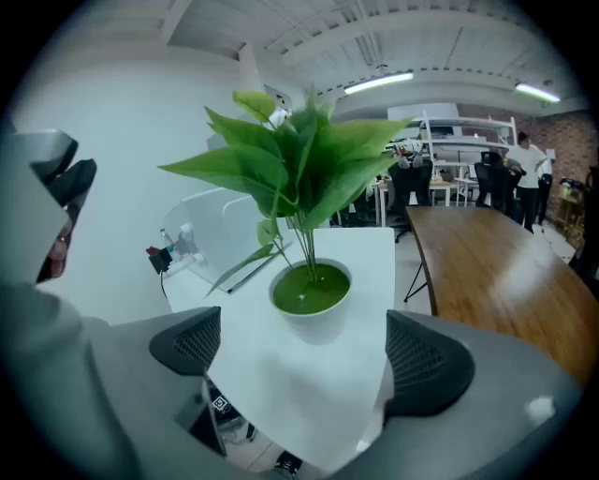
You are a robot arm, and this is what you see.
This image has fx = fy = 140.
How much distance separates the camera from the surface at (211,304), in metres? 0.311 m
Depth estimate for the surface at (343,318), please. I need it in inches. 8.6 in
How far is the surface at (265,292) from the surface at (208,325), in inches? 10.8 in
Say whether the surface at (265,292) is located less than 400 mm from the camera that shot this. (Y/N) Y
